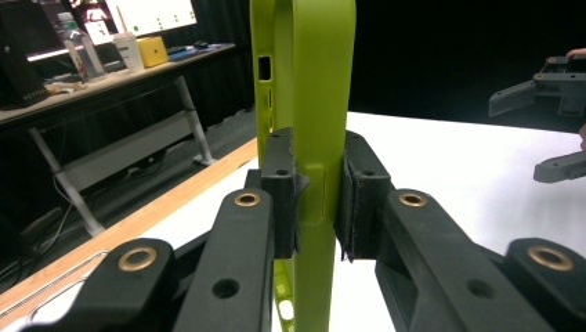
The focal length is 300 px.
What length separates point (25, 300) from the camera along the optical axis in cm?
36.8

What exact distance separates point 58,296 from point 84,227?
5.029 feet

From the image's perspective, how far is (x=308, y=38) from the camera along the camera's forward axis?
0.078 meters

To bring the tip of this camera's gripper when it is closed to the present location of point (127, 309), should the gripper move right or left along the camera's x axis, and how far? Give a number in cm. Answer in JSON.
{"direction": "left", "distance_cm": 3.8}

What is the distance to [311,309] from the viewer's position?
0.121 meters

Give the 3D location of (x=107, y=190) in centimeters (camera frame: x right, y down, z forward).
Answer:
(-119.2, 15.3, 191.1)

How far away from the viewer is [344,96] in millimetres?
86

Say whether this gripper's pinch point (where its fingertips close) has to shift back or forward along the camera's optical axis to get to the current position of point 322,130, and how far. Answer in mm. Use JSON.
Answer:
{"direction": "back", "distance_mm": 22}

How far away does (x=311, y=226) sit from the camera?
10.1 centimetres

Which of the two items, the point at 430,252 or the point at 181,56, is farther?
the point at 181,56

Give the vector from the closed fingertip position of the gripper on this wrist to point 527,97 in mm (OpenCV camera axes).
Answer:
(219, -69, 179)

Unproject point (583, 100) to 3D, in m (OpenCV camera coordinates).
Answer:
(0.265, -0.060, 0.272)

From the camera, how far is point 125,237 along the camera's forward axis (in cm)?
44.4

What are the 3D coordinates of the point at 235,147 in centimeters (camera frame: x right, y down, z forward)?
(-40.8, -13.5, 213.9)

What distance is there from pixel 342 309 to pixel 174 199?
0.354 meters

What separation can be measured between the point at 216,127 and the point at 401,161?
7.364 ft

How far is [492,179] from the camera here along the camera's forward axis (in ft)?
1.301

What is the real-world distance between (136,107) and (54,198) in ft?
2.203

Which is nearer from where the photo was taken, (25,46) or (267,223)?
(267,223)

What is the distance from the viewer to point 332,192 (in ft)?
0.319

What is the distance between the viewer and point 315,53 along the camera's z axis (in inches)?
3.14

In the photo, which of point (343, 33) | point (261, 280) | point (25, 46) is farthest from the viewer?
point (25, 46)

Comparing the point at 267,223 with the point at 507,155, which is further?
the point at 507,155

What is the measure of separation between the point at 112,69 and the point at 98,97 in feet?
1.338

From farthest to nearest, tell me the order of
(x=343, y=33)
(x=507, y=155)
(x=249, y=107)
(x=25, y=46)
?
(x=249, y=107), (x=25, y=46), (x=507, y=155), (x=343, y=33)

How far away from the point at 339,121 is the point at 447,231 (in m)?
0.042

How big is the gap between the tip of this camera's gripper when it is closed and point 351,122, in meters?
0.535
